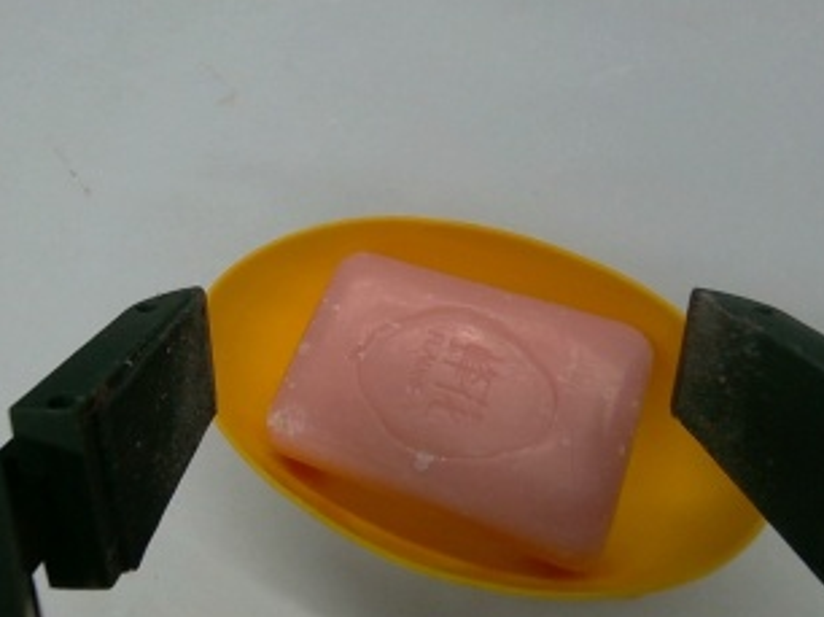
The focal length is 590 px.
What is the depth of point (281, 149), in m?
0.235
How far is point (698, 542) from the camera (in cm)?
10.8
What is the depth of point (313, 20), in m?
0.266
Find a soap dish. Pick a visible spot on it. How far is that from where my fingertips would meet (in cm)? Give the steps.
Where the fingertips would meet: at (440, 343), depth ≈ 11.2 cm
Soap dish: at (257, 300), depth ≈ 14.8 cm
Ahead = object depth - fingertip depth = 14.8 - 11.2 = 3.6 cm
Right of the fingertips ≈ -4.4 cm
Down from the fingertips ≈ -0.8 cm
Straight-line distance = sqrt(ahead^2 + right^2 + down^2) = sqrt(3.6^2 + (-4.4)^2 + (-0.8)^2) = 5.7 cm
